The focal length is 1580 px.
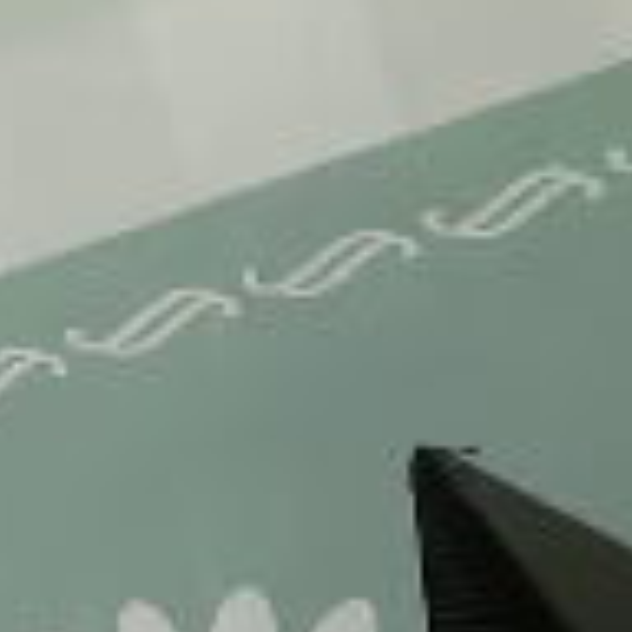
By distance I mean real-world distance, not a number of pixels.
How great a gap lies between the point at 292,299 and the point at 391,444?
1.39 inches

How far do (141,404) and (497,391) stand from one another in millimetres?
69

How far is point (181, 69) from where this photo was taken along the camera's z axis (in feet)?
0.949

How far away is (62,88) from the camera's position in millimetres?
289

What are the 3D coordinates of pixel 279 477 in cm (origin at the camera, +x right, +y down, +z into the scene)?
(-0.7, 3.2, 31.4)

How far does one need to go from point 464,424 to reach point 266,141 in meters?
0.068

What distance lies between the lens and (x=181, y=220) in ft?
0.977

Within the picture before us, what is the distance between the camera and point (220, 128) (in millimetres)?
293

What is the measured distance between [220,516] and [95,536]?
0.025 metres

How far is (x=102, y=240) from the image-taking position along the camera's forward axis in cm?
29.8

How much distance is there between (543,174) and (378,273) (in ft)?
0.116

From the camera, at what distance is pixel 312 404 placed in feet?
1.018

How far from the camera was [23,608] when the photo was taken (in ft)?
1.043

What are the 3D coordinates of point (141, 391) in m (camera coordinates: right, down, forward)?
(-0.034, 0.015, 0.307)

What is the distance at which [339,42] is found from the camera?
11.42 inches

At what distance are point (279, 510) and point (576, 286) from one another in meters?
0.072

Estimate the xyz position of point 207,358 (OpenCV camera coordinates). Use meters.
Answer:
(-0.021, 0.008, 0.306)

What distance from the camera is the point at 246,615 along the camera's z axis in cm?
32.2
